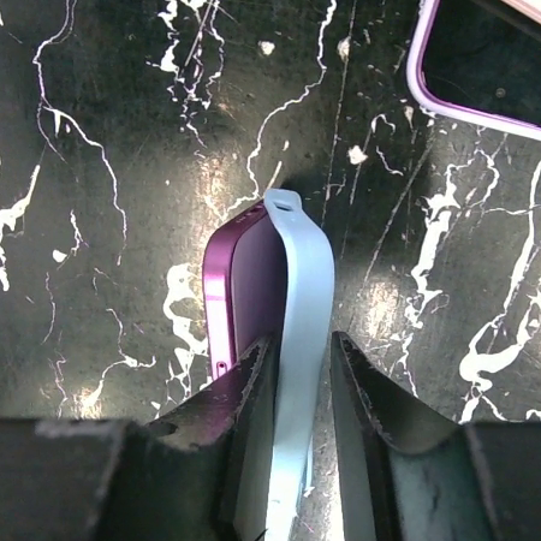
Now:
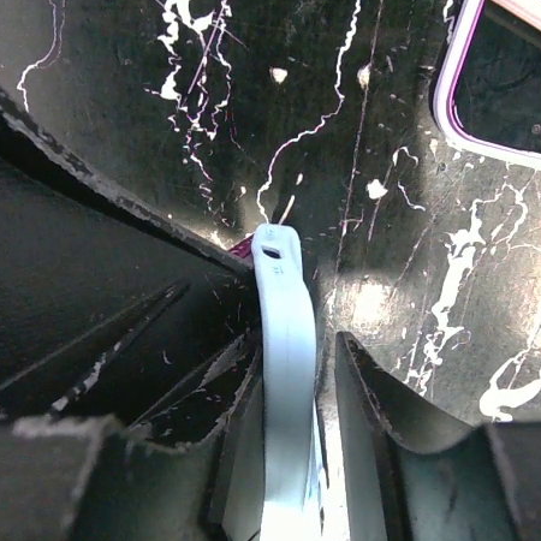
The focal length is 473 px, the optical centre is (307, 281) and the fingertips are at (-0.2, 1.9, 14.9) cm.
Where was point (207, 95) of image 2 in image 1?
[202, 67]
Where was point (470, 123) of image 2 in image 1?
[438, 88]
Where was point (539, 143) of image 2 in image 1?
[503, 106]
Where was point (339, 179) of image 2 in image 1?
[322, 145]
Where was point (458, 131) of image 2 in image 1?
[429, 97]
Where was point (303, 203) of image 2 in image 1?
[289, 169]
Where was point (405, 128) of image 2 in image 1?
[382, 96]
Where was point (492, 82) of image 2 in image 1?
[457, 49]
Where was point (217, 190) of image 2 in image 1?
[210, 156]
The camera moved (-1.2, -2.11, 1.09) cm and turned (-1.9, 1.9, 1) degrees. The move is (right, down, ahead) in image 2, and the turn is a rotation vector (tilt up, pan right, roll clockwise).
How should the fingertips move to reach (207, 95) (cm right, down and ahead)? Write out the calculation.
Same point in image 1: (202, 67)
Lens distortion: small
With the camera's turn undone = (202, 67) rotated by (1.9, -1.9, -1) degrees = (180, 48)
Disparity in y = 48 - 95 = -47 px
Pixels from centre = 48 - 281 = -233 px
Depth = (focal length · move down - pixels from centre · move ahead) / disparity = (473 · (-2.11) - (-233) · 1.09) / (-47) = (-998.03 - (-253.97)) / (-47) = -744.06 / (-47) = 15.8 cm
Right of the camera = (x - centre x) · depth / focal length = (207 - 307) · 15.8 / 473 = -3.3 cm
Down from the camera = (y - centre y) · depth / focal length = (95 - 281) · 15.8 / 473 = -6.2 cm
From the fingertips = (right, down, depth) - fingertips = (-3.3, -6.2, 15.8) - (-0.2, 1.9, 14.9) = (-3.1, -8.1, 0.9) cm
Between the fingers? no
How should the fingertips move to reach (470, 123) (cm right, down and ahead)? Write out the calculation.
Same point in image 1: (438, 88)
Lens distortion: small
With the camera's turn undone = (438, 88) rotated by (1.9, -1.9, -1) degrees = (419, 69)
Disparity in y = 69 - 123 = -54 px
Pixels from centre = 69 - 281 = -212 px
Depth = (focal length · move down - pixels from centre · move ahead) / disparity = (473 · (-2.11) - (-212) · 1.09) / (-54) = (-998.03 - (-231.08)) / (-54) = -766.95 / (-54) = 14.2 cm
Right of the camera = (x - centre x) · depth / focal length = (470 - 307) · 14.2 / 473 = 4.9 cm
Down from the camera = (y - centre y) · depth / focal length = (123 - 281) · 14.2 / 473 = -4.7 cm
From the fingertips = (right, down, depth) - fingertips = (4.9, -4.7, 14.2) - (-0.2, 1.9, 14.9) = (5.1, -6.6, -0.7) cm
Between the fingers? no
